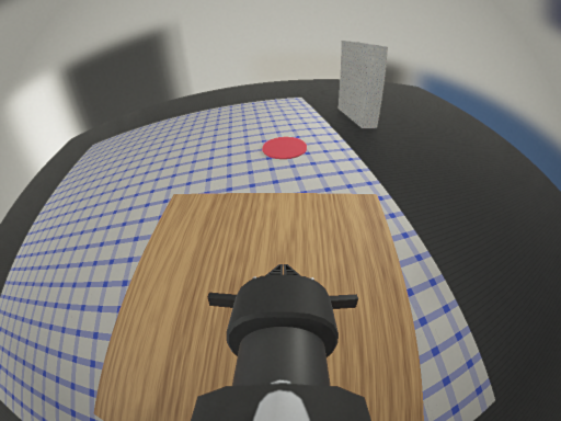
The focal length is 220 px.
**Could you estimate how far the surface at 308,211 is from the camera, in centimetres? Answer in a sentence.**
That's 32 centimetres.

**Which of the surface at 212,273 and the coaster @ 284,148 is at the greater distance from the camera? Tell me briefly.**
The coaster @ 284,148, by depth.

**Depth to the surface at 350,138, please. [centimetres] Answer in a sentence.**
The surface at 350,138 sits about 191 centimetres away.

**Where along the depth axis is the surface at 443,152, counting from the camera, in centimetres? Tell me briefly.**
175 centimetres or so.

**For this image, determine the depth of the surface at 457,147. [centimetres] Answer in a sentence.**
The camera is 187 centimetres from the surface at 457,147.

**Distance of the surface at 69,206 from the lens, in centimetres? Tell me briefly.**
37 centimetres or so.

